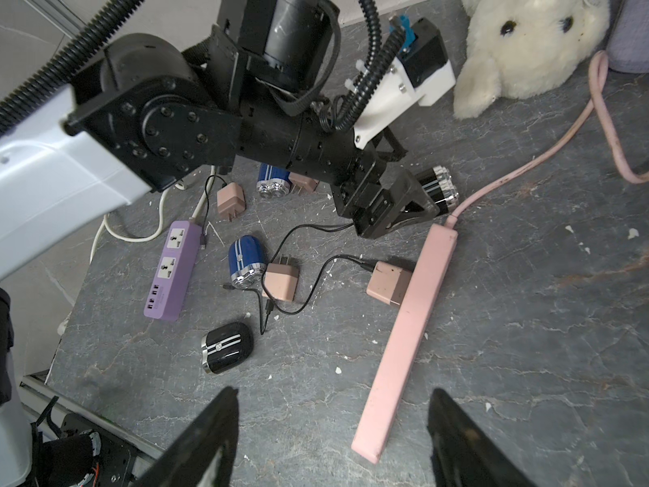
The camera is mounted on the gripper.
Quick check: width of the purple power strip (mm)? 57 millimetres
What distance is the plug located at <389, 281> from the camera at (mm)? 309 millimetres
The plug located at <389, 281> is how far from the purple power strip located at <168, 289> (mm)? 360 millimetres
What's the range from the camera to the purple power strip (mm)? 443 millimetres
